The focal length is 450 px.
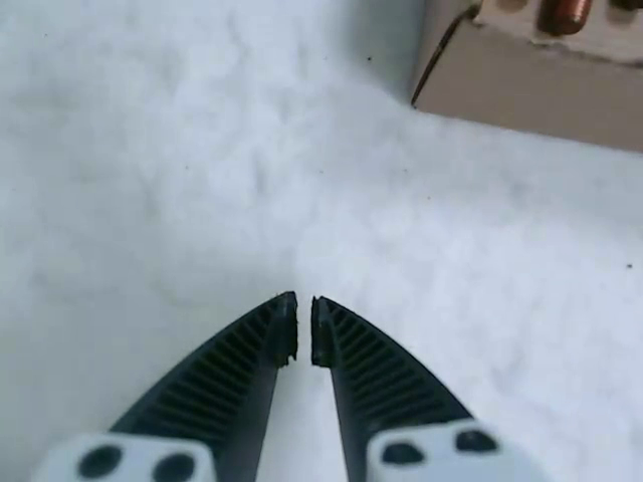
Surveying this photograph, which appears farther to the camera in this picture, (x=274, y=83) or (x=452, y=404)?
(x=274, y=83)

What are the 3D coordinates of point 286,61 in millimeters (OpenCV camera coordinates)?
(-18, -72, 182)

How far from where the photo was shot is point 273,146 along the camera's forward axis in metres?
0.177

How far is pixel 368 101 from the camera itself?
18.2cm

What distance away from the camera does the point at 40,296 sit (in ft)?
0.539

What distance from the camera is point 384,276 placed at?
0.173 m

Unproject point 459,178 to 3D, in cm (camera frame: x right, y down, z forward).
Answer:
(5.1, -2.5, 18.0)

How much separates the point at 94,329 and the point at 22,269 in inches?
1.36

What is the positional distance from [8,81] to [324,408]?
17.2cm

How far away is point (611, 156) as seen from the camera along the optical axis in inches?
7.19

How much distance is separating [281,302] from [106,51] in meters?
0.127

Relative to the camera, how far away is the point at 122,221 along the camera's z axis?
0.557 ft

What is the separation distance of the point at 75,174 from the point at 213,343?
0.104m

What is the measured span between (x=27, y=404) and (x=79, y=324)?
0.105ft

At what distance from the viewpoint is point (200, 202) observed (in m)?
0.172

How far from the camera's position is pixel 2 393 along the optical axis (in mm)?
159

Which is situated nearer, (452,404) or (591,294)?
(452,404)

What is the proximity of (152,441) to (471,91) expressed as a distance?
143mm

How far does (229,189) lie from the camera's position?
17.4cm

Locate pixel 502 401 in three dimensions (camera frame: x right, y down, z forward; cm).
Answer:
(6.4, 5.9, 16.9)

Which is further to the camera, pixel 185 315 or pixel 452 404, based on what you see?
pixel 185 315
